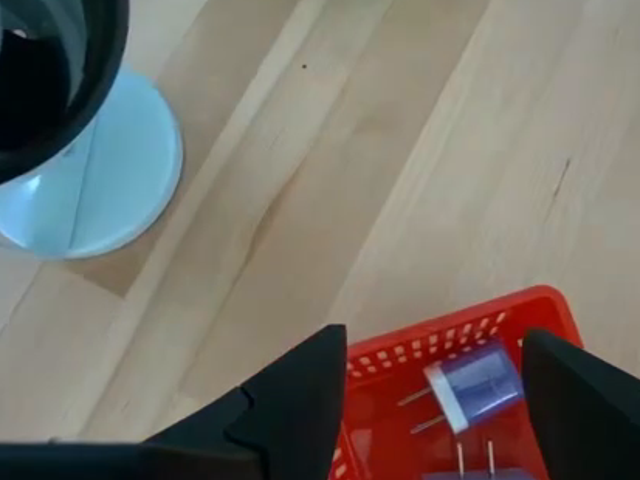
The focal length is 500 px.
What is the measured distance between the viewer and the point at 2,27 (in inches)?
6.30

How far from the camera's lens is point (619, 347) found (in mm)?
217

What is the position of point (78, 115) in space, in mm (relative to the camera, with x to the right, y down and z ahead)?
(-61, -31, 137)

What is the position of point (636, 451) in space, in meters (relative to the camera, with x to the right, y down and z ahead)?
(0.040, 0.027, 0.058)

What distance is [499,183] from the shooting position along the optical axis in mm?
243

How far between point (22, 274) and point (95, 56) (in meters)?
0.170

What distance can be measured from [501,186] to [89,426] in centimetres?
23.1

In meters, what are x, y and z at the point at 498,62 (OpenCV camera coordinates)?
(0.094, -0.094, 0.258)

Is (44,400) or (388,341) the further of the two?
(44,400)

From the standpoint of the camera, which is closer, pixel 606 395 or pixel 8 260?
pixel 606 395

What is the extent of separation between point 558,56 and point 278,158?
0.157m

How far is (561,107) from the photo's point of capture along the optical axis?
24.7 centimetres

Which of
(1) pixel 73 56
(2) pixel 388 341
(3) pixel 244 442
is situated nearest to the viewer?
(3) pixel 244 442

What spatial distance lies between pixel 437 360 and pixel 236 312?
100 millimetres

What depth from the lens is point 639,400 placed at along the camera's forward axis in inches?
2.56

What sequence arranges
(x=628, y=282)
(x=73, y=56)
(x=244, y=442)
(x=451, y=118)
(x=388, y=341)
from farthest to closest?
(x=451, y=118) → (x=628, y=282) → (x=388, y=341) → (x=73, y=56) → (x=244, y=442)

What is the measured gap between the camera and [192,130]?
0.906 feet

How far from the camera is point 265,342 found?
0.245 m

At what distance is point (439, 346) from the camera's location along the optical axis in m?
0.202

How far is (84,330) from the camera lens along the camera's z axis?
0.856 feet

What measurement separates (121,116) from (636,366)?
0.281 meters

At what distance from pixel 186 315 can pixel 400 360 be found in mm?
111
